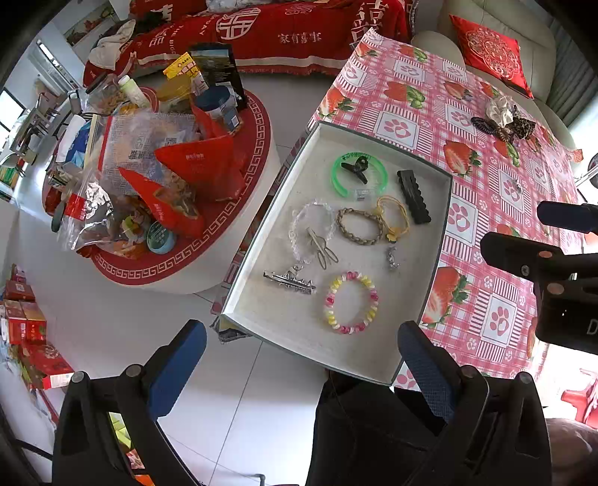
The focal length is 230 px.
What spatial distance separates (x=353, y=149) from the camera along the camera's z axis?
0.308 meters

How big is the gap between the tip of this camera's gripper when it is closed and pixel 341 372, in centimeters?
13.6

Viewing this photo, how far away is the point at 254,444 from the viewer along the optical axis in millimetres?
696

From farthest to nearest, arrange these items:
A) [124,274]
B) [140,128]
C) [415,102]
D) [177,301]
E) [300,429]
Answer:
1. [177,301]
2. [300,429]
3. [124,274]
4. [140,128]
5. [415,102]

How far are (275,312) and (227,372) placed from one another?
0.679 m

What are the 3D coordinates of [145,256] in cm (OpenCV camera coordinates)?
(-41.8, 0.3, 51.8)

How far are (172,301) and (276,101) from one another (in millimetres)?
1112

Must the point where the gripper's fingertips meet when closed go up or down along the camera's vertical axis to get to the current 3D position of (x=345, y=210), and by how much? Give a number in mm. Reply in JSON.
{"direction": "up", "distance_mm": 92}

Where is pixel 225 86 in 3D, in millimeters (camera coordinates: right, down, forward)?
(-213, -477, 496)

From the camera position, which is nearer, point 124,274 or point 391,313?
point 391,313

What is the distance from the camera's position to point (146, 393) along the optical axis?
0.056 m

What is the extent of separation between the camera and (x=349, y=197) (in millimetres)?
290

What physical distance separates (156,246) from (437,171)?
602 mm

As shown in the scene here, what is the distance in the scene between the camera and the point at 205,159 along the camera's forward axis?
38.4 cm

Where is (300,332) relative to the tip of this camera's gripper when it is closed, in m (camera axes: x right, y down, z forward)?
(-0.001, 0.057, 0.132)

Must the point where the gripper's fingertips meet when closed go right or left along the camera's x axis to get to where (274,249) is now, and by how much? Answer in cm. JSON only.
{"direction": "left", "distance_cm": 3.3}

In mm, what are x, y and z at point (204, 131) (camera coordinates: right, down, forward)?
(-202, -258, 398)

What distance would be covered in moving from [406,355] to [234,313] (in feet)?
0.727

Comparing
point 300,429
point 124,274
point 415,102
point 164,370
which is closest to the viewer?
point 164,370

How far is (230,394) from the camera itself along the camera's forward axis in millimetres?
751

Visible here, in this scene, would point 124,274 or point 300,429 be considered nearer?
point 124,274

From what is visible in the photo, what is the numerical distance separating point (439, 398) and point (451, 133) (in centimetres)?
44.4

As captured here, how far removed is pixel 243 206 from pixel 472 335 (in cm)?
52.5

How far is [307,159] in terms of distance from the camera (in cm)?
31.1

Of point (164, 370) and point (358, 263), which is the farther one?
point (358, 263)

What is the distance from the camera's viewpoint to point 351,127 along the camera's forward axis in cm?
33.0

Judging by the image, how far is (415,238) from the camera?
0.277 meters
